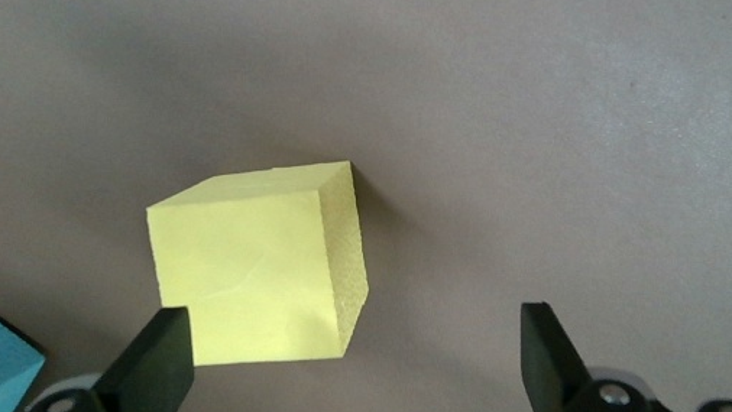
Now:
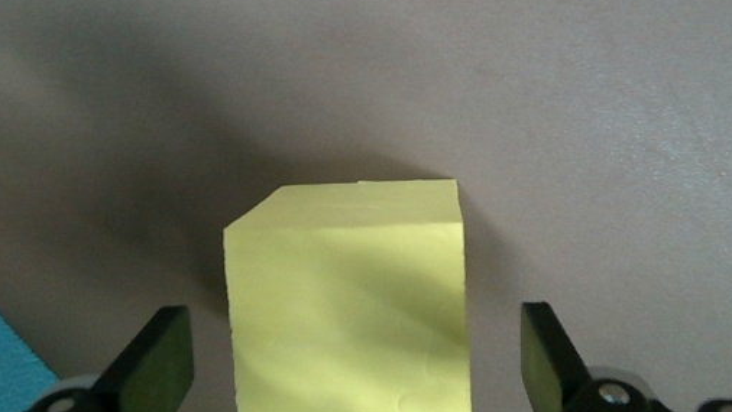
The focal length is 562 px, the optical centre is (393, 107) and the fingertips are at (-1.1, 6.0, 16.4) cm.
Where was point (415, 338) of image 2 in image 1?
[293, 282]
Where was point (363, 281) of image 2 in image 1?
[251, 240]
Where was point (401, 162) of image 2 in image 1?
[306, 151]
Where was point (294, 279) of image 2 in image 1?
[200, 242]
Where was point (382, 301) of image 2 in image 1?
[266, 254]
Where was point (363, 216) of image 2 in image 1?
[254, 191]
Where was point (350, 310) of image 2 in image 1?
[244, 262]
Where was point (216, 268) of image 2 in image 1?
[147, 239]
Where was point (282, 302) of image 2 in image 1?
[193, 260]
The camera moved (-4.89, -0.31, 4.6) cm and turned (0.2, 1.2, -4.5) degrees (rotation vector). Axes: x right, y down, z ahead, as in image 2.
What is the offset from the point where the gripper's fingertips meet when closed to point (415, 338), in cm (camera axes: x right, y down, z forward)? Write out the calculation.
In image 1: (293, 282)
Lens distortion: small
With the camera's turn undone = (293, 282) rotated by (-0.2, -1.2, 4.5) degrees = (267, 276)
Shift in x = 267 - 415 = -148 px
Pixels from centre = 267 - 393 = -126 px
Depth = (focal length * move right - pixels from centre * move ahead) / shift = (562 * (-4.89) - (-126) * 4.6) / (-148) = (-2748.18 - (-579.6)) / (-148) = -2168.58 / (-148) = 14.7 cm
Right of the camera = (x - centre x) * depth / focal length = (415 - 393) * 14.7 / 562 = 0.6 cm
Down from the camera = (y - centre y) * depth / focal length = (338 - 107) * 14.7 / 562 = 6.0 cm
From the fingertips = (right, down, depth) - fingertips = (0.6, 6.0, 14.7) - (-1.1, 6.0, 16.4) = (1.7, 0.0, -1.7) cm
If I closed now, would that point be between the fingertips? yes
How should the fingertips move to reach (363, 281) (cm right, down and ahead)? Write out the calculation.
In image 1: (251, 240)
Lens distortion: small
With the camera's turn undone = (251, 240) rotated by (-0.2, -1.2, 4.5) degrees = (228, 231)
Shift in x = 228 - 363 = -135 px
Pixels from centre = 228 - 393 = -165 px
Depth = (focal length * move right - pixels from centre * move ahead) / shift = (562 * (-4.89) - (-165) * 4.6) / (-135) = (-2748.18 - (-759)) / (-135) = -1989.18 / (-135) = 14.7 cm
Right of the camera = (x - centre x) * depth / focal length = (363 - 393) * 14.7 / 562 = -0.8 cm
Down from the camera = (y - centre y) * depth / focal length = (281 - 107) * 14.7 / 562 = 4.6 cm
From the fingertips = (right, down, depth) - fingertips = (-0.8, 4.6, 14.7) - (-1.1, 6.0, 16.4) = (0.3, -1.4, -1.7) cm
If I closed now, would that point be between the fingertips? maybe
